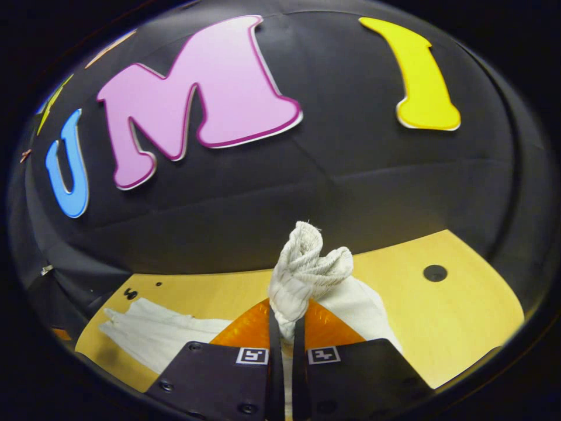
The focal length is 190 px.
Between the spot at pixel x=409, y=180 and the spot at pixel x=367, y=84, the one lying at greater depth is the spot at pixel x=409, y=180.
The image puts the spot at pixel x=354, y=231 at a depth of 391 millimeters.
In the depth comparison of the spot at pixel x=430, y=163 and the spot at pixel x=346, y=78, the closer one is the spot at pixel x=346, y=78.
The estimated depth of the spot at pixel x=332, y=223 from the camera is 374 millimeters.
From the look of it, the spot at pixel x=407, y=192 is 326 millimeters from the camera.
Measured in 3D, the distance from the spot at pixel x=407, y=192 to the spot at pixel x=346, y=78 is 273 millimeters.
